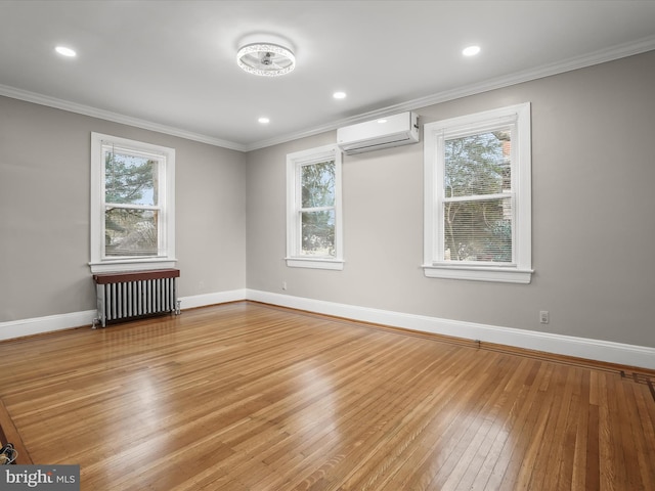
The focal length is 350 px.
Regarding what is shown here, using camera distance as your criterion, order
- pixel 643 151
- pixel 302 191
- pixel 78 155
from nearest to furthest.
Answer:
pixel 643 151 → pixel 78 155 → pixel 302 191

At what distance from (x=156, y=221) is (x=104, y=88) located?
2011 mm

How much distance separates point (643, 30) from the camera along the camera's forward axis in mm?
2852

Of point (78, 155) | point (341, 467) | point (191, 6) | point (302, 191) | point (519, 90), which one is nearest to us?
point (341, 467)

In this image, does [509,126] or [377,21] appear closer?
[377,21]

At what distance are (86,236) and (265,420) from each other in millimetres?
3866

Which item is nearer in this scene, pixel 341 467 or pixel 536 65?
pixel 341 467

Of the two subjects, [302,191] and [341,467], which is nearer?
[341,467]

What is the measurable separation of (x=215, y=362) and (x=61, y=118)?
12.1 ft

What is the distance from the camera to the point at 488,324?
12.5ft

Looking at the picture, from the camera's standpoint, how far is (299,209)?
18.9 ft

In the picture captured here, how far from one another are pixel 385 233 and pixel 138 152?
148 inches

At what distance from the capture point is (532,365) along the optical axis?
3160 mm

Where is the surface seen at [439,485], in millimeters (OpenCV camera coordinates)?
(515, 1103, 1604)

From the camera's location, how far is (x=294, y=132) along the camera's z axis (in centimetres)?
562

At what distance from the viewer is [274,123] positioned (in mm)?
5180

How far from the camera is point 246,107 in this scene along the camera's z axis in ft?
14.9

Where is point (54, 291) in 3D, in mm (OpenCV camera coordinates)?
(-3381, 564, 4324)

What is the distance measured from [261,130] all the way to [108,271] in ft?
9.95

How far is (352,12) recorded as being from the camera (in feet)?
8.64

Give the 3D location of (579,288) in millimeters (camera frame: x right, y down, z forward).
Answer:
(2388, 412, 3303)

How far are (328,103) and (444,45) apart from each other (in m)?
1.70

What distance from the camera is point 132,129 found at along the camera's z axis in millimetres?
5023
